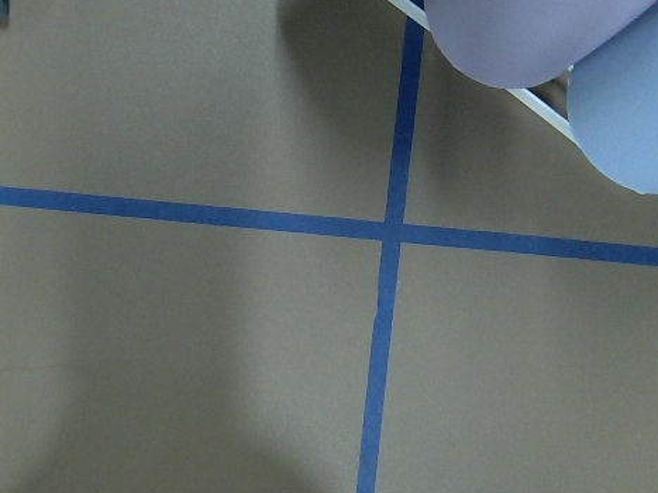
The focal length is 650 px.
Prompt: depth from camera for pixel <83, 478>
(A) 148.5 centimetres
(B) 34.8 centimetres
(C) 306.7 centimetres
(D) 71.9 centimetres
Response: (B) 34.8 centimetres

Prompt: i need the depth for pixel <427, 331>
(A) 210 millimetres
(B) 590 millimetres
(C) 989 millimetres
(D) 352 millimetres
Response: (D) 352 millimetres

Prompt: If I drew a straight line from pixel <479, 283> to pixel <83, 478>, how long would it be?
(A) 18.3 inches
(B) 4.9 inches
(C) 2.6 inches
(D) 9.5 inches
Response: (D) 9.5 inches

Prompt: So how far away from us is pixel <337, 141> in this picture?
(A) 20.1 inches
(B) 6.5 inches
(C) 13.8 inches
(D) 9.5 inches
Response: (C) 13.8 inches

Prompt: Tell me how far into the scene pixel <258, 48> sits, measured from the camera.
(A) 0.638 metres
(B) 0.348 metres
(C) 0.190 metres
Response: (B) 0.348 metres

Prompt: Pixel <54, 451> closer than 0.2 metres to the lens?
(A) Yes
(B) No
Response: (B) No

